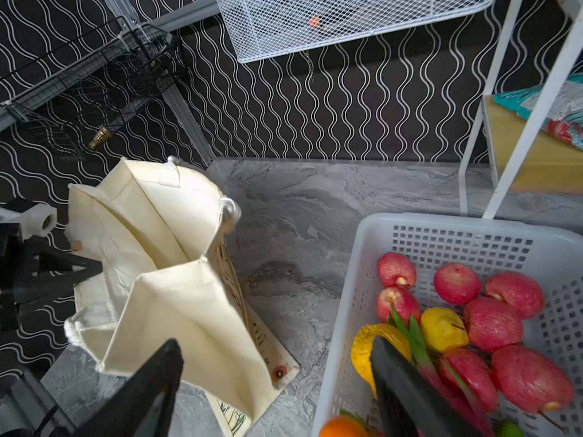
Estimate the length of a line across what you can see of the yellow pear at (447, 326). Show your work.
True size ≈ 5.1 cm
Endpoints: (424, 336), (462, 321)
Apparent size = √((462 - 424)² + (336 - 321)²) = 41 px
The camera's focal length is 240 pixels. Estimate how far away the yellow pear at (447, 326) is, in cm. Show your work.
Depth = focal length · true size / apparent size = 240 · 5.1 / 41 = 29.9 cm
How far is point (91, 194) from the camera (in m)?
0.365
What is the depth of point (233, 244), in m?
0.601
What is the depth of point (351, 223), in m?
0.532
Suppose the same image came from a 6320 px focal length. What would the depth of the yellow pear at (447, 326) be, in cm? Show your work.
Depth = focal length · true size / apparent size = 6320 · 5.1 / 41 = 786.1 cm
